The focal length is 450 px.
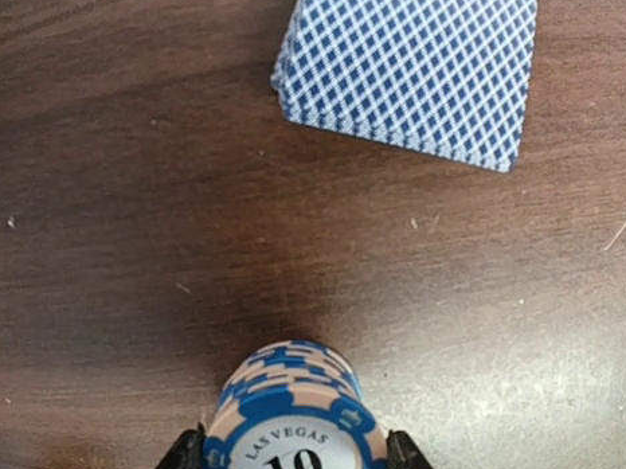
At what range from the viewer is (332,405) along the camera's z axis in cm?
8.5

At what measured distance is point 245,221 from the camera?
0.405 ft

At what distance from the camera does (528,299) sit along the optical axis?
13.3 cm

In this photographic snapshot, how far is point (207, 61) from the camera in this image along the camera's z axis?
117 millimetres

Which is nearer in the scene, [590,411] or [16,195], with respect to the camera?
[16,195]

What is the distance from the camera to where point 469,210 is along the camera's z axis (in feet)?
0.420

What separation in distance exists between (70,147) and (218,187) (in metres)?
0.046

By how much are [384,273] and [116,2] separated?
0.113 metres

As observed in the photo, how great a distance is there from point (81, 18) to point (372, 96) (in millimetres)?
90

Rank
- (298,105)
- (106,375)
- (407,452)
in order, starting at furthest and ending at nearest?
(106,375) → (298,105) → (407,452)

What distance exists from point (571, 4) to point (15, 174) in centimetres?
18.9

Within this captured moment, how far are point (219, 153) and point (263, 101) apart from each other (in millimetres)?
19

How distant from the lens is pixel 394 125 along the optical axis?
0.107 m

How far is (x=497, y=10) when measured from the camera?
10.5 centimetres

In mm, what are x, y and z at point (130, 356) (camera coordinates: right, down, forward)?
(-54, 37, 125)

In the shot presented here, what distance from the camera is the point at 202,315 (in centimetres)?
12.5

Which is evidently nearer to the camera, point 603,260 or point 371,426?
point 371,426

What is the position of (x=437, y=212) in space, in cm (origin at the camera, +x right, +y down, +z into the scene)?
(3.6, -0.6, 12.7)

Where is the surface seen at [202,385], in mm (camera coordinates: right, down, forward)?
(-33, 45, 128)

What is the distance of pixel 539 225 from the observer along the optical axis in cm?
13.0

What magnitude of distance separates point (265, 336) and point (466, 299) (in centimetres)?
6.1

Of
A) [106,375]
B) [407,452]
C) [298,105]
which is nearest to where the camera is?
[407,452]
